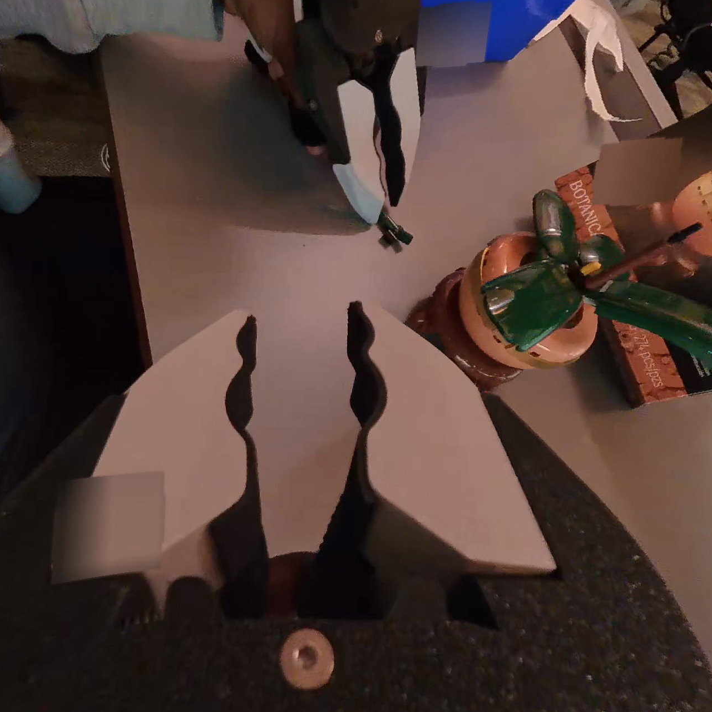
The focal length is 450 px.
farther from camera: the surface at <569, 79> or the surface at <32, 271>?
A. the surface at <569, 79>
B. the surface at <32, 271>
A.
farther from camera: the surface at <427, 575> or the surface at <451, 101>?
A. the surface at <451, 101>
B. the surface at <427, 575>
A.
farther from camera: the surface at <189, 67> or the surface at <639, 419>?
A. the surface at <639, 419>
B. the surface at <189, 67>
A.
What distance separates the surface at <494, 93> from the camera?
A. 2.139 m
B. 0.992 m
C. 0.460 m
D. 0.214 m
C.
